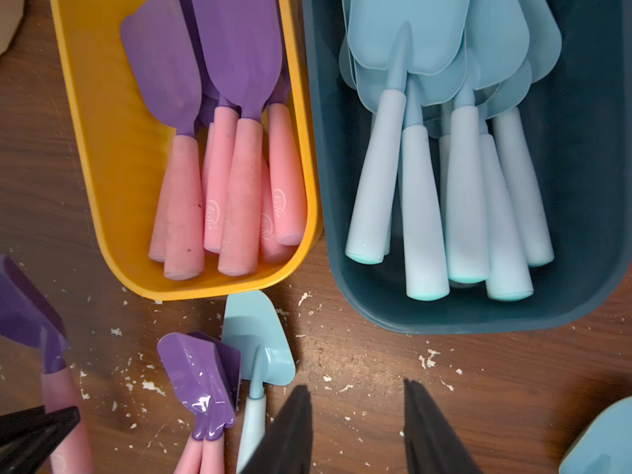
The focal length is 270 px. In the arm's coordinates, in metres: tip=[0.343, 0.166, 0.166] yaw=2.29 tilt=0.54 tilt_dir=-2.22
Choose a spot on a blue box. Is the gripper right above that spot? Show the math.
Blue box: at (604, 211)
Spot straight below the gripper: (362, 318)
Gap right in the image ≈ 0.143 m
Gap up in the image ≈ 0.073 m
Image right, in the arm's axes = (cos(yaw), sin(yaw)) = (cos(2.29), sin(2.29)) = (-0.659, 0.752)
Image up, in the arm's axes = (-sin(yaw), cos(yaw)) = (-0.752, -0.659)
Move = gap right × image right + gap up × image up = 0.143 × (-0.659, 0.752) + 0.073 × (-0.752, -0.659) = (-0.149, 0.059) m
New position = tip + move = (0.343, 0.166) + (-0.149, 0.059) = (0.194, 0.225) m
Length of the move = √((-0.149)² + 0.059²) = 0.160 m
Lined up (within 0.02 m)? 0.160 ≥ 0.02, so no
